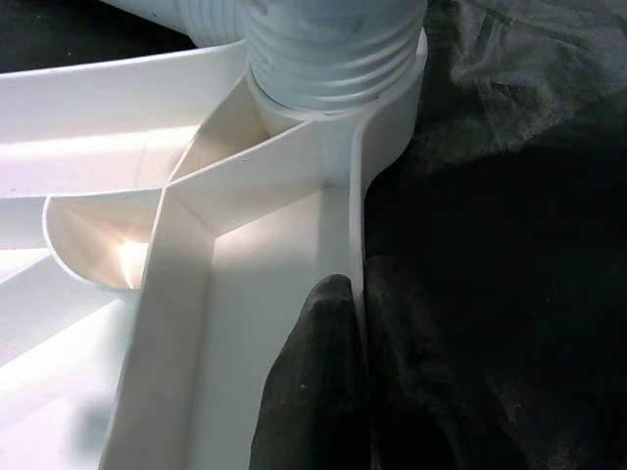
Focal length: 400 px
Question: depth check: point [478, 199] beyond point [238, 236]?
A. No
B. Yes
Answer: A

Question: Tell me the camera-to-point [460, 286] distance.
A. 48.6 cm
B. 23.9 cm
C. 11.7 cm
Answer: C

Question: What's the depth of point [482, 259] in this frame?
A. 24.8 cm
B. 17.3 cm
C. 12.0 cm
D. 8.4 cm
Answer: C

